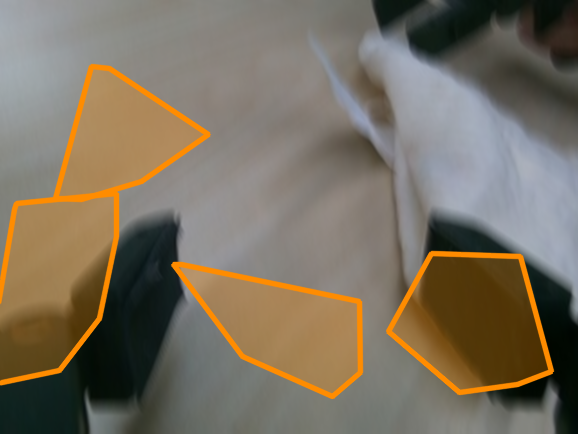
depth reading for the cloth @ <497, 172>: 6.3 inches
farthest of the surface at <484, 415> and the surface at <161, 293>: the surface at <484, 415>
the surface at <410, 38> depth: 8.0 inches
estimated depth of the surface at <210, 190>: 6.3 inches
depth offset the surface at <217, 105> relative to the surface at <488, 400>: 1.6 inches
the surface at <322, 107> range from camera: 8.2 inches
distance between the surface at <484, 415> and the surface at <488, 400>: 0.2 inches
